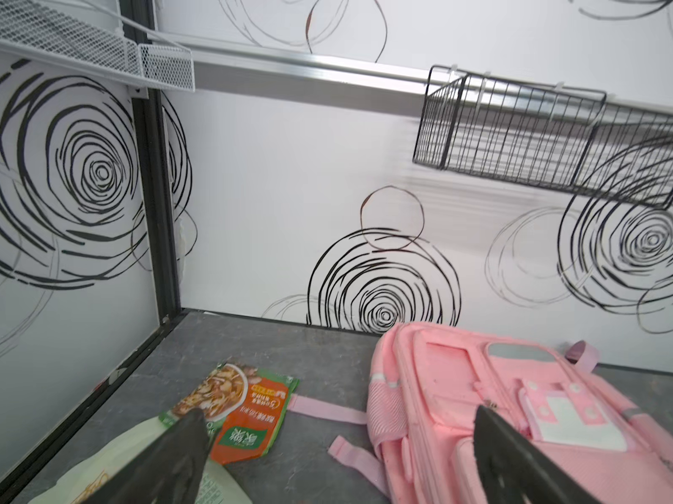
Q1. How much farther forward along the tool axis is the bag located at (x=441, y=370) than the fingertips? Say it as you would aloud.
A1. Twenty-three centimetres

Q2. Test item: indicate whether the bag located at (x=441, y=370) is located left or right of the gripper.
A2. Right

